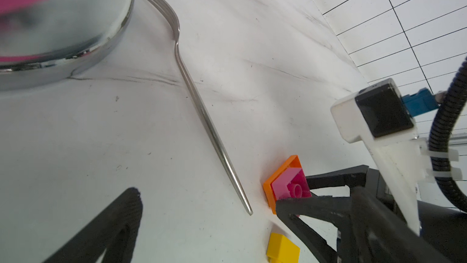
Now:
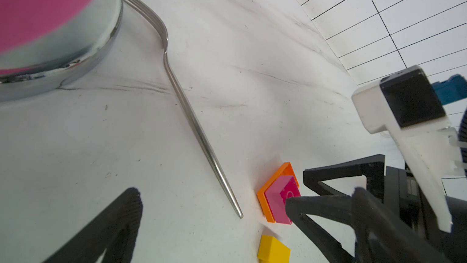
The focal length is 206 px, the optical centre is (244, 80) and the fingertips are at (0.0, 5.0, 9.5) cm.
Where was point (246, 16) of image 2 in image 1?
[257, 9]
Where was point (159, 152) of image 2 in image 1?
[169, 145]
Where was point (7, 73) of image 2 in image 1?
[18, 60]
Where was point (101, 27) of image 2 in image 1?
[112, 15]
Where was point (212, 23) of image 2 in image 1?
[223, 15]
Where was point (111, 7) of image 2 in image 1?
out of view
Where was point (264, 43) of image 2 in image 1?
[275, 36]
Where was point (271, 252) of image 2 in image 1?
[280, 251]
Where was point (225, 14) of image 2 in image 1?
[236, 6]
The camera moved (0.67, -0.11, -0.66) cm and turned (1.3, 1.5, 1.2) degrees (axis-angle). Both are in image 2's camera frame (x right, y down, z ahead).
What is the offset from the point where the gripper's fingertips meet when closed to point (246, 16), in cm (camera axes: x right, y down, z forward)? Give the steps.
Same point in image 1: (257, 9)
Lens distortion: small
Without the rotation = (257, 9) rotated by (-1.3, -1.5, -1.2) degrees = (250, 14)
Parallax in x = 250 - 246 = 4 px, too small to triangulate
Depth ≈ 32.4 cm
Right of the camera ≈ 0.3 cm
Down from the camera ≈ -9.3 cm
Offset = (right, down, depth) - fingertips = (0.3, -9.3, 32.4) - (0.0, 5.0, 9.5) = (0.3, -14.3, 22.9) cm
Between the fingers? no
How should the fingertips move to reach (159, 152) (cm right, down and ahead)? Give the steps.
Same point in image 1: (169, 145)
Lens distortion: small
Without the rotation = (169, 145) rotated by (-1.3, -1.5, -1.2) degrees = (164, 152)
Parallax in x = 164 - 159 = 5 px, too small to triangulate
Depth ≈ 16.7 cm
Right of the camera ≈ -6.9 cm
Down from the camera ≈ 5.5 cm
Offset = (right, down, depth) - fingertips = (-6.9, 5.5, 16.7) - (0.0, 5.0, 9.5) = (-6.9, 0.5, 7.2) cm
Between the fingers? no
